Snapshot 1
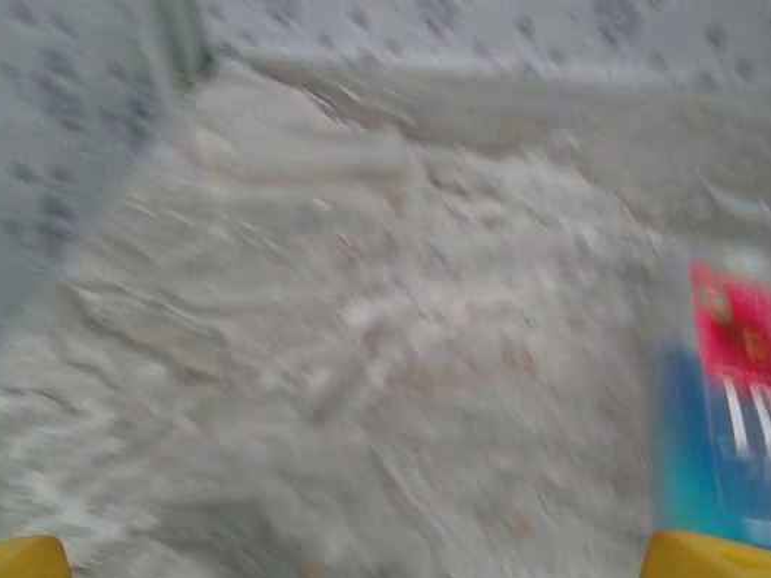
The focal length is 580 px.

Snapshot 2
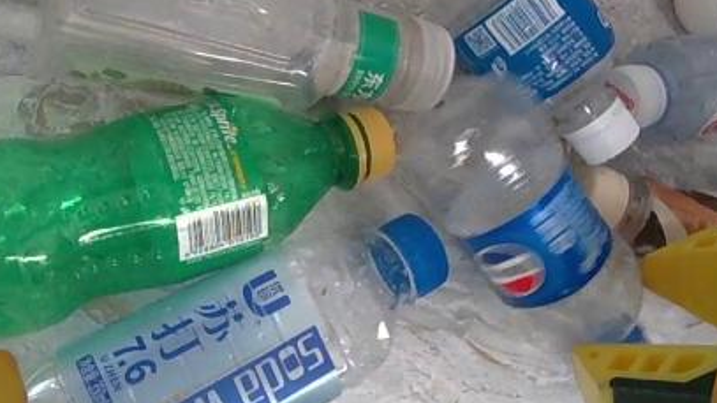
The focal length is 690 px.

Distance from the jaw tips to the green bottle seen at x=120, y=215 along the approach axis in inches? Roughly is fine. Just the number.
4

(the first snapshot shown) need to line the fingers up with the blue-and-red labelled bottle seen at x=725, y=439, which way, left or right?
right

